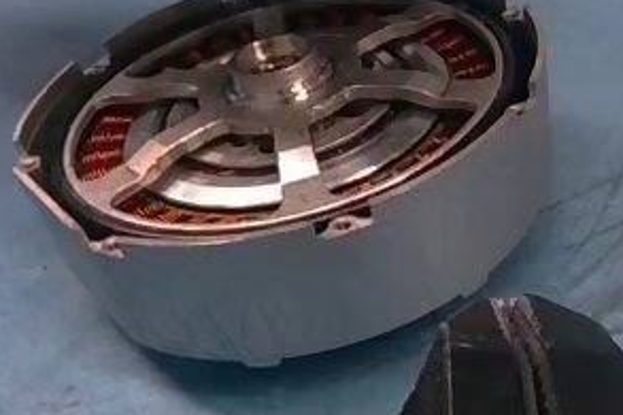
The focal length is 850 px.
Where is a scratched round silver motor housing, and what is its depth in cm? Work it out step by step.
Pixel: (290, 167)
Endpoints: (52, 229), (543, 98)
Apparent span = √((543 - 52)² + (229 - 98)²) = 508 px
True span ≈ 7.7 cm
Distance = focal length · true span / apparent span = 850 · 7.7 / 508 = 12.9 cm
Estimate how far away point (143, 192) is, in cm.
13.2
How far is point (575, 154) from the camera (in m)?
0.180
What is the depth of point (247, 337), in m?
0.130
